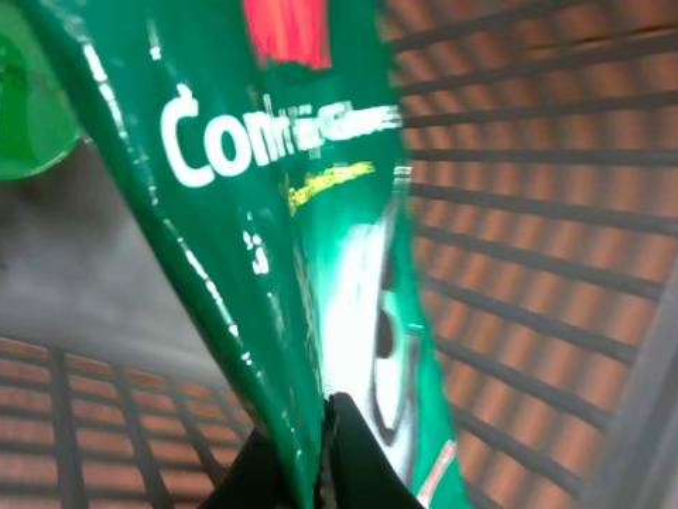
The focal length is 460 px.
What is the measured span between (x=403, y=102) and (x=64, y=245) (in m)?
0.228

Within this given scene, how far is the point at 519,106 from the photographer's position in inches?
10.38

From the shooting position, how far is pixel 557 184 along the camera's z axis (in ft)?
0.917

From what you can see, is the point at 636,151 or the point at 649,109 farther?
the point at 636,151

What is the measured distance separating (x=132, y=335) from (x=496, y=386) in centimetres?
22.6

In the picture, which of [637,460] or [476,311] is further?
[476,311]

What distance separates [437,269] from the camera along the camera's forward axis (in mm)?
325

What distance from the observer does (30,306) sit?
0.248m

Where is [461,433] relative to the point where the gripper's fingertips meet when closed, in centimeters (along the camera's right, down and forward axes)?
(7.8, 7.1, 17.7)

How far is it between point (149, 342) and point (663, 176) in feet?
1.015

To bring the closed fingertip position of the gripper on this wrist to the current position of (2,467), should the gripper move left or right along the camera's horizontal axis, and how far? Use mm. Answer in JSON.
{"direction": "left", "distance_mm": 115}

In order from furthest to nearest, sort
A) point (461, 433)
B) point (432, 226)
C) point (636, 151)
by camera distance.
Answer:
point (432, 226) > point (461, 433) > point (636, 151)

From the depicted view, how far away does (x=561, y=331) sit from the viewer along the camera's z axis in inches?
10.23

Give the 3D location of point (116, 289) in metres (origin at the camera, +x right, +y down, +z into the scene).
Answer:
(-0.138, 0.021, 0.277)

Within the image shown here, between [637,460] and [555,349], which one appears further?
[555,349]

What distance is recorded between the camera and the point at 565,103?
0.805 feet

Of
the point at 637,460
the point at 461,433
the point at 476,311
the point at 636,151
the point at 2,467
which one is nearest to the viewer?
the point at 2,467

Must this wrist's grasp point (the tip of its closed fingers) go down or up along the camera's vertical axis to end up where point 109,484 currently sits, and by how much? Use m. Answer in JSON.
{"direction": "down", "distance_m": 0.058}

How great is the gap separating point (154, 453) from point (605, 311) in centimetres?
24.0

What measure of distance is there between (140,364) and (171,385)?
24 millimetres

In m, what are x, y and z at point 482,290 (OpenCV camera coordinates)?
(0.091, 0.023, 0.298)

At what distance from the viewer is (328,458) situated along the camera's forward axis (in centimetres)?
7.2

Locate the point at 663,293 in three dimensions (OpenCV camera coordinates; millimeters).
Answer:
(161, 19, 235)

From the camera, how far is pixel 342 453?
2.64 inches

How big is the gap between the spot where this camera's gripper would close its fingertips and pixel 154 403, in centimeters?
19.6

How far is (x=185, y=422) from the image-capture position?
0.254m
